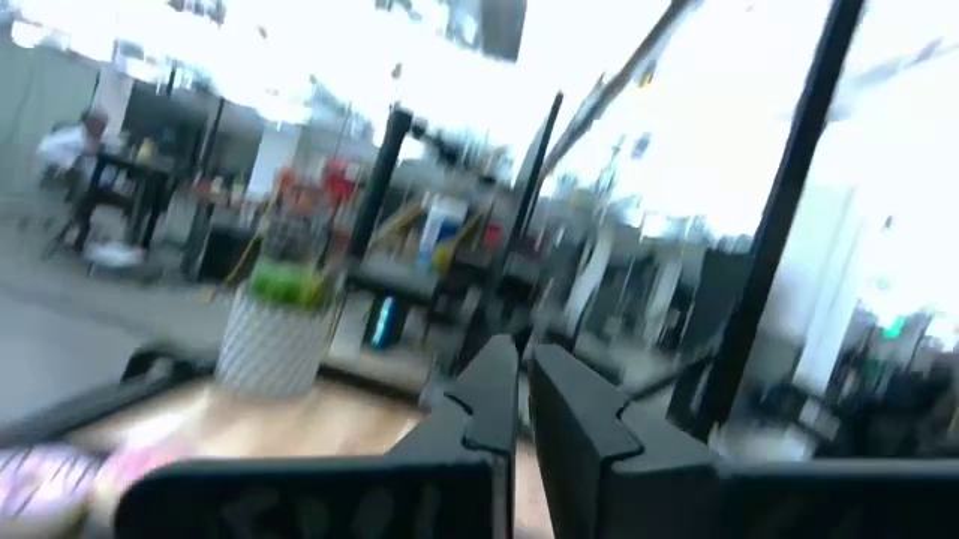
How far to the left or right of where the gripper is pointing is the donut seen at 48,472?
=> left 13.1in
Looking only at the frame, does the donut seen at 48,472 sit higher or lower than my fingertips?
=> lower
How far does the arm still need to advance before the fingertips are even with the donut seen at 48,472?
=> 7.3in
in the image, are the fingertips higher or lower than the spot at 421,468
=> higher
